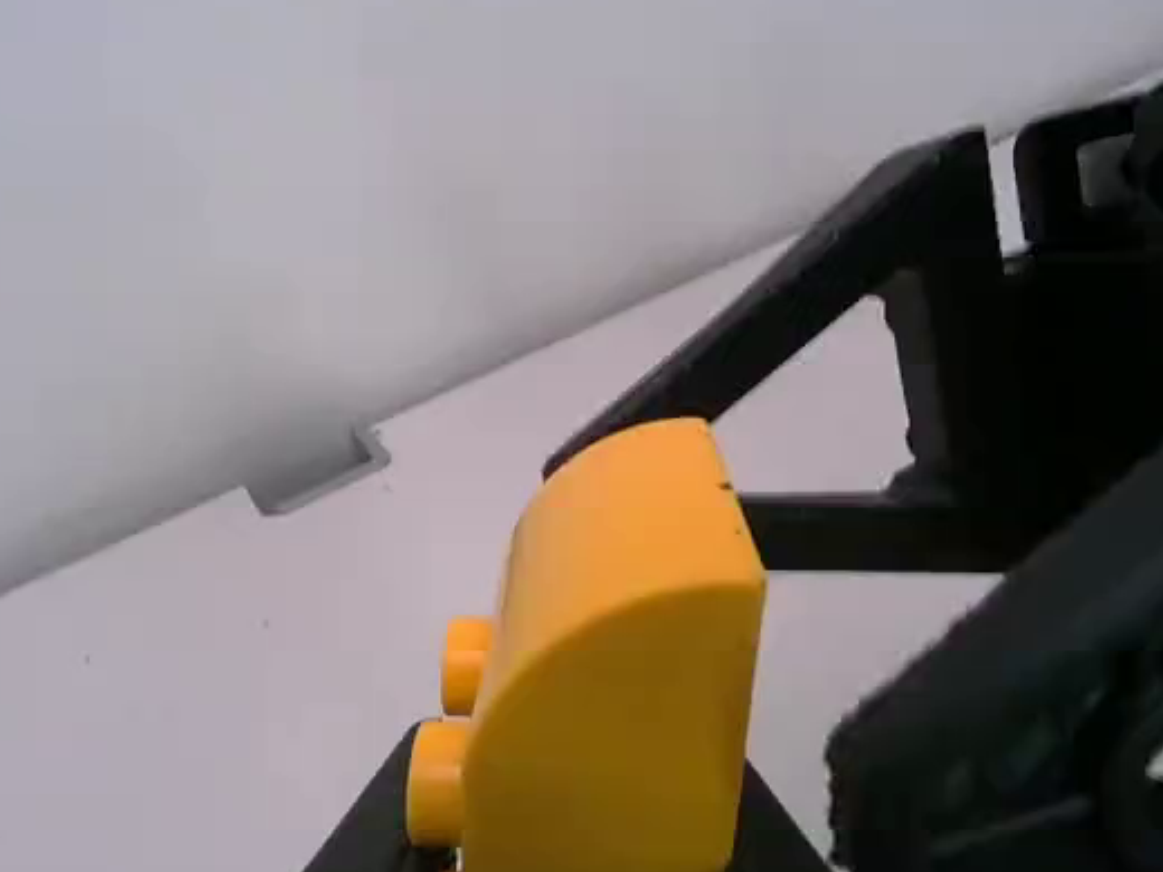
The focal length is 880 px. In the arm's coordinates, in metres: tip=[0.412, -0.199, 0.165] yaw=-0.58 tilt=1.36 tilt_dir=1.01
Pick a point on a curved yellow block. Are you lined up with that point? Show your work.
Curved yellow block: pixel (604, 759)
Going straight down, the gripper lands: below the image
Offset right in the image ≈ 0.006 m
Offset up in the image ≈ -0.018 m (measured parallel to the ground, though from here the point appears above the landing spot)
Image right, in the arm's axes = (cos(yaw), sin(yaw)) = (cos(-0.58), sin(-0.58)) = (0.836, -0.548)
Image up, in the arm's axes = (-sin(yaw), cos(yaw)) = (0.548, 0.836)
Move = offset right · image right + offset up · image up = 0.006 · (0.836, -0.548) + (-0.018) · (0.548, 0.836) = (-0.005, -0.018) m
Target = tip + move = (0.412, -0.199) + (-0.005, -0.018) = (0.407, -0.217) m
Distance to move = √((-0.005)² + (-0.018)²) = 0.019 m
Lined up (within 0.02 m)? 0.019 < 0.02, so yes
